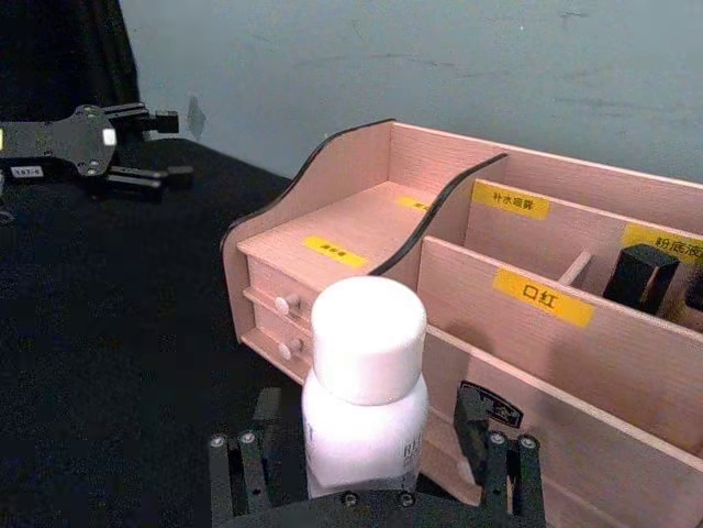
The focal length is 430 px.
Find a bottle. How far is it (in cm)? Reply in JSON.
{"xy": [365, 391], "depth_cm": 12.8}
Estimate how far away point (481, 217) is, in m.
0.296
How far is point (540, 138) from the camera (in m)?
0.379
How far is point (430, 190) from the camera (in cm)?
37.9
